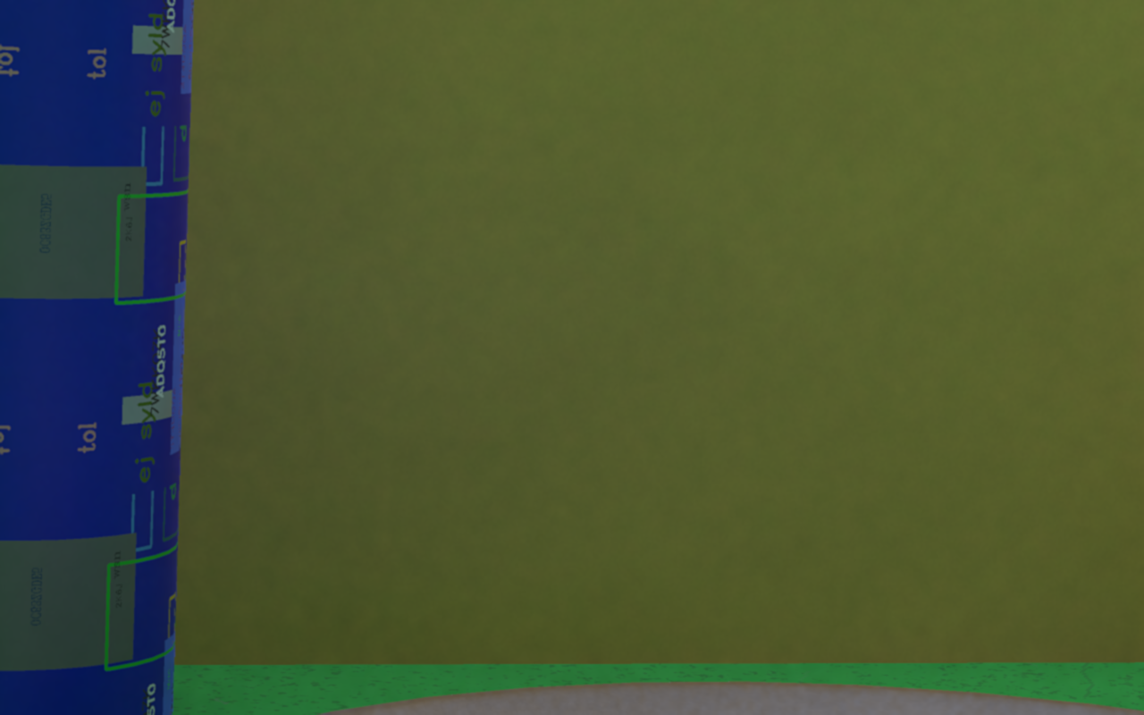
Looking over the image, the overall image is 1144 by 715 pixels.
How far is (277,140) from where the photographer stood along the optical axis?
53.2 centimetres

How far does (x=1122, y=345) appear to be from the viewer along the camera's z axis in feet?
1.867

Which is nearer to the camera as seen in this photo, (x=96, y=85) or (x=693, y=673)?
(x=96, y=85)

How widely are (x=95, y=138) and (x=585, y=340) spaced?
0.126 metres

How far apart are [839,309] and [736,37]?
0.168ft

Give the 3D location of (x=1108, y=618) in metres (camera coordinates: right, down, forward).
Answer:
(0.097, 0.047, 0.574)

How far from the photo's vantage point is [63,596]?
1.478ft

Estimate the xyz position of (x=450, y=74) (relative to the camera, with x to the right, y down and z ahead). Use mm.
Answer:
(-20, -48, 537)

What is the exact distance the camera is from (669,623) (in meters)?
0.556

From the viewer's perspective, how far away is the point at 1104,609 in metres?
0.574

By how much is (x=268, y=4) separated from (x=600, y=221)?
0.222 ft

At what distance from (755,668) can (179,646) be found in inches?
3.95

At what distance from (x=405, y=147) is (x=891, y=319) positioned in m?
0.092

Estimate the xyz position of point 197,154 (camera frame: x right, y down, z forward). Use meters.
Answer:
(-0.062, -0.034, 0.530)

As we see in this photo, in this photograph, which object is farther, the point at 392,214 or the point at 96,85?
the point at 392,214

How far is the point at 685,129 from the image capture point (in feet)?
1.795

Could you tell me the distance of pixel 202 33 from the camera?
0.528 m

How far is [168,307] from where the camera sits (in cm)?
46.1

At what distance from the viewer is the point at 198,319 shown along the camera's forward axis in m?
0.533
